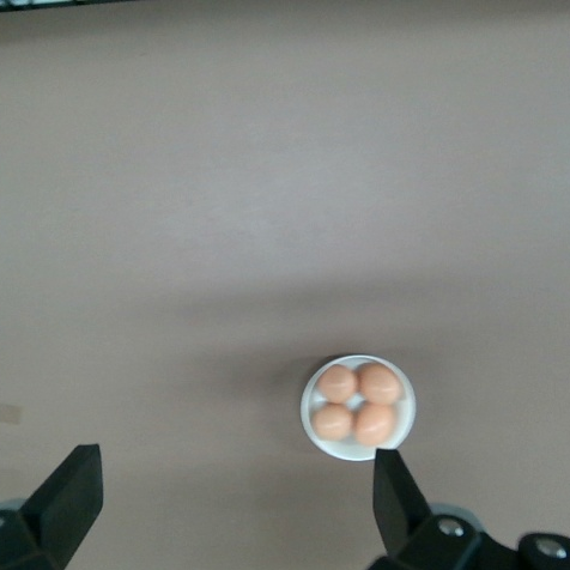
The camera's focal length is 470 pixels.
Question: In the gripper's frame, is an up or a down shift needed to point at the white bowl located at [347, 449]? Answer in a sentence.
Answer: It's down in the gripper's frame.

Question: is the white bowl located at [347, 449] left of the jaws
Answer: no

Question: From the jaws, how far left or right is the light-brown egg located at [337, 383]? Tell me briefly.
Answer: Estimate: 8.2 cm to the right.

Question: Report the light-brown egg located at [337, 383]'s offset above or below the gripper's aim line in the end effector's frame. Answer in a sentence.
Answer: You'd move 7.8 cm down.

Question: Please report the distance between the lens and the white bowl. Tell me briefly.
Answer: Close to 51.4 cm.

